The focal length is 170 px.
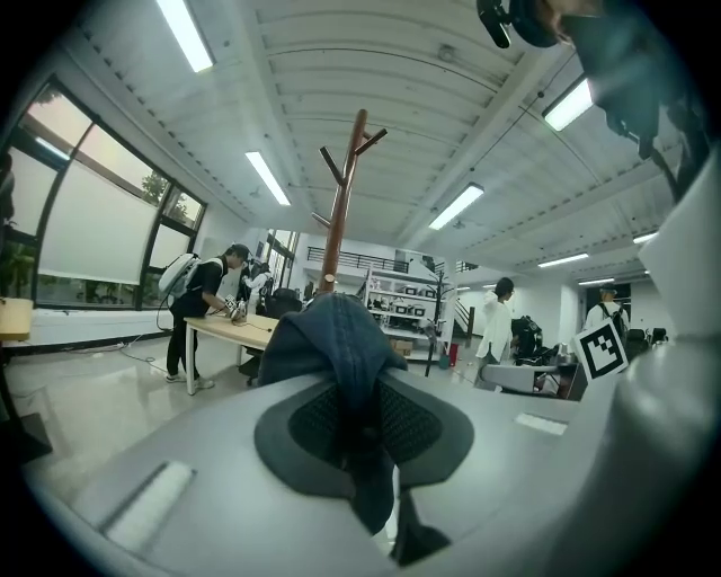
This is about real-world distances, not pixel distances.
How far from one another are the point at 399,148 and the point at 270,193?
8.057ft

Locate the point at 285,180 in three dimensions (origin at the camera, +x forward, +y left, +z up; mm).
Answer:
(2384, 1225, 1739)

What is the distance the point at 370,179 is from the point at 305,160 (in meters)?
0.929

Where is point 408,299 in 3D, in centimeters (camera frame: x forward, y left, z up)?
(357.4, -102.7, -26.1)

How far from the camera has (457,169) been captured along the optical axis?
4.854 feet

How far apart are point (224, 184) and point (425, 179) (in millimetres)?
3508

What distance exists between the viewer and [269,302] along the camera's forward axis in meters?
2.142

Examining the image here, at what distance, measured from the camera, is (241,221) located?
3.531 meters

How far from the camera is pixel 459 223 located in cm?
235.0

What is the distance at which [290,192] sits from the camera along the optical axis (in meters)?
2.676

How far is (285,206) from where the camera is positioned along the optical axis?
10.714ft

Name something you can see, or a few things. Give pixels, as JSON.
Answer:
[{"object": "cap", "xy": [327, 335]}]

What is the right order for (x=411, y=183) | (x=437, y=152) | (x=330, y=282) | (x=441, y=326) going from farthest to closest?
(x=441, y=326)
(x=411, y=183)
(x=437, y=152)
(x=330, y=282)

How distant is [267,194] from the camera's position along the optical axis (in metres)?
2.802

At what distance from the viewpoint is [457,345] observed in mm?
3390

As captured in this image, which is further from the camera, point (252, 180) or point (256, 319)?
point (252, 180)

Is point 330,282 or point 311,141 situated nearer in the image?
point 330,282

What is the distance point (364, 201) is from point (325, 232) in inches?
60.32
